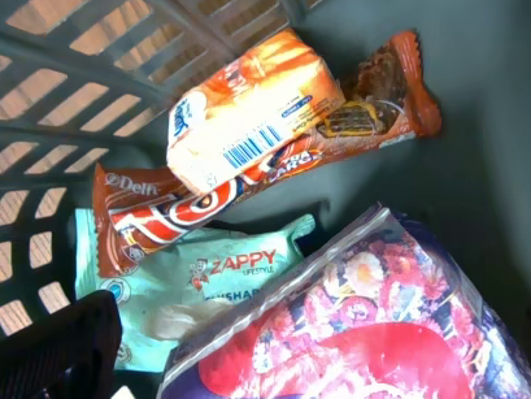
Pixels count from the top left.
Prompt: I want to know how far the printed barcode is from the camera. Give it in mm.
Response: 174

Prompt: Could you figure out which of the orange barcoded pack at pixel (271,94) and the mint-green pack at pixel (208,273) is farther away?
Response: mint-green pack

Prompt: Please estimate the real-world length of the orange barcoded pack at pixel (271,94), taking its longest visible dimension. Give it in mm.
Response: 76

